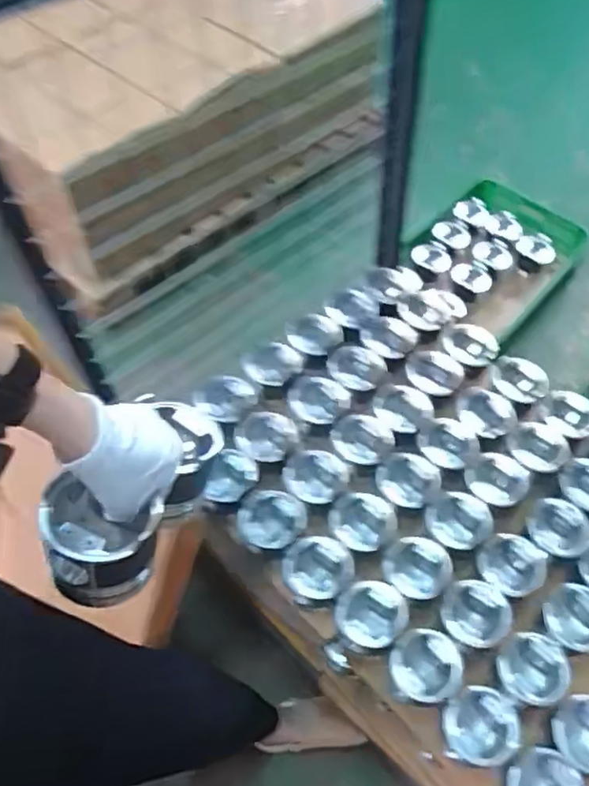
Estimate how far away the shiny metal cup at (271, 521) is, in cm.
103.9
